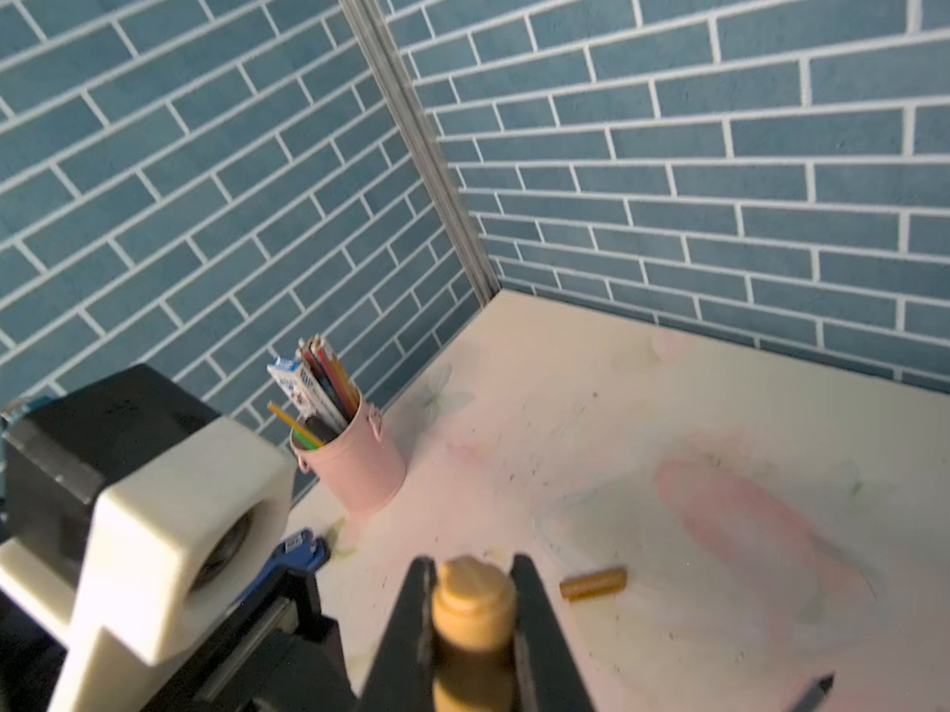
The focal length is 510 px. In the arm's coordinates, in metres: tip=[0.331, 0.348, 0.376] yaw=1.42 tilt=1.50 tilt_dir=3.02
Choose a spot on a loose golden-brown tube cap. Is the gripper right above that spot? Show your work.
Loose golden-brown tube cap: at (594, 585)
Where the gripper would land: below the image
Error right in the image ≈ -0.028 m
Error up in the image ≈ 0.198 m
Image right, in the arm's axes = (cos(yaw), sin(yaw)) = (cos(1.42), sin(1.42)) = (0.150, 0.989)
Image up, in the arm's axes = (-sin(yaw), cos(yaw)) = (-0.989, 0.150)
Move = error right × image right + error up × image up = -0.028 × (0.150, 0.989) + 0.198 × (-0.989, 0.150) = (-0.200, 0.002) m
Target = tip + move = (0.331, 0.348) + (-0.200, 0.002) = (0.131, 0.350) m
Distance to move = √((-0.200)² + 0.002²) = 0.200 m
Lined up (within 0.02 m)? 0.200 ≥ 0.02, so no
